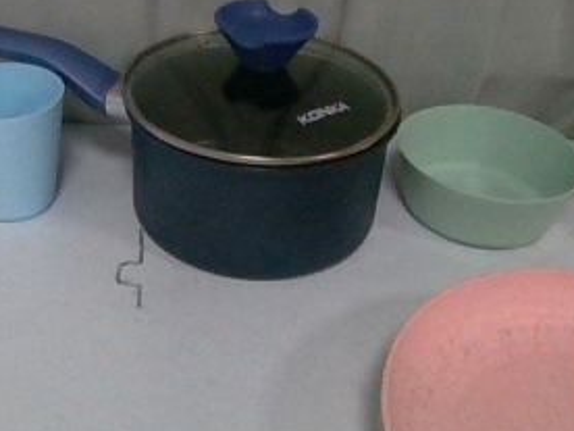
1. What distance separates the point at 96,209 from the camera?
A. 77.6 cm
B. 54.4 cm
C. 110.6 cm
B
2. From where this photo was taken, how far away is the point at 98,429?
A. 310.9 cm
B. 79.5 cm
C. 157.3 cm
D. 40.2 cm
D
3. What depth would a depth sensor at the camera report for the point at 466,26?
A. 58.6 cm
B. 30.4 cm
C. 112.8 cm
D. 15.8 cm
A
